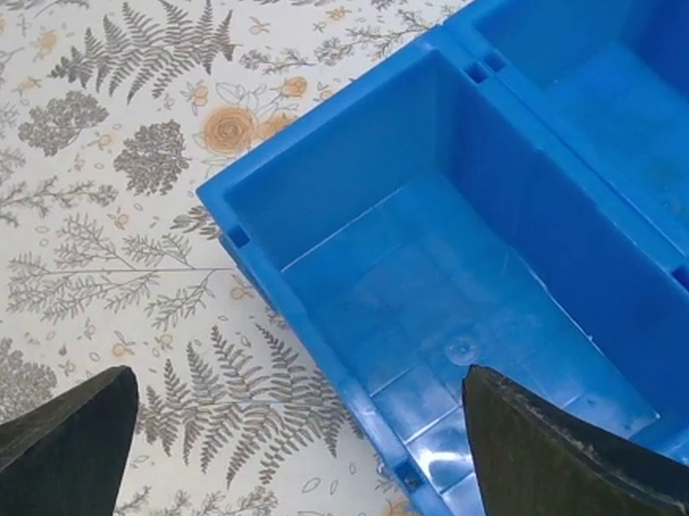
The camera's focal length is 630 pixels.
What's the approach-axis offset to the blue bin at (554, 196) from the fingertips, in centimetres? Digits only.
15.1

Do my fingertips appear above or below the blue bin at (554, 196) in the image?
below

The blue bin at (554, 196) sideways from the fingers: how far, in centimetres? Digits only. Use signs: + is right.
12.2

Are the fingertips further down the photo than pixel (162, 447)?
no

